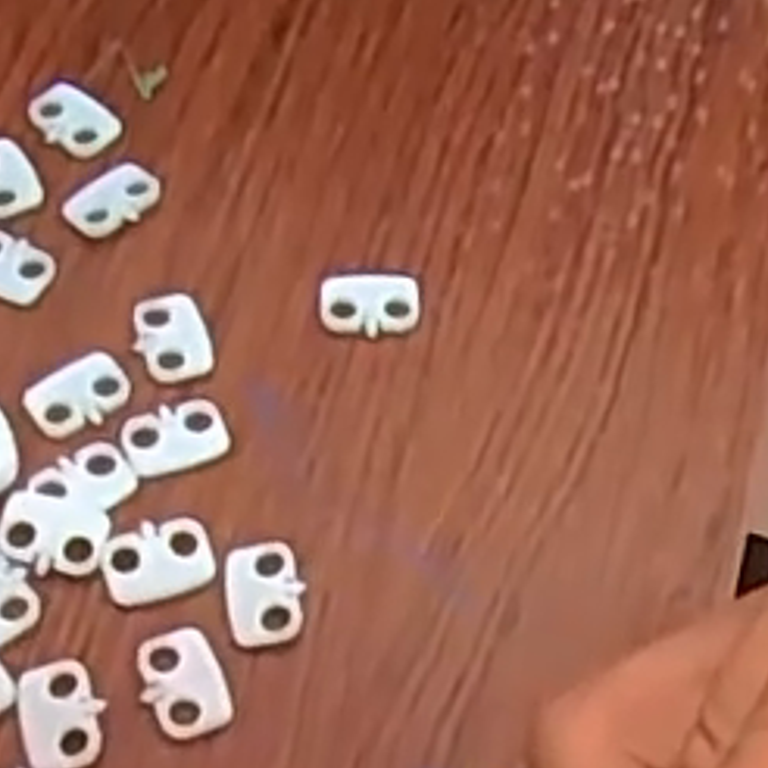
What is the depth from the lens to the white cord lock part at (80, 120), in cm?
35.4
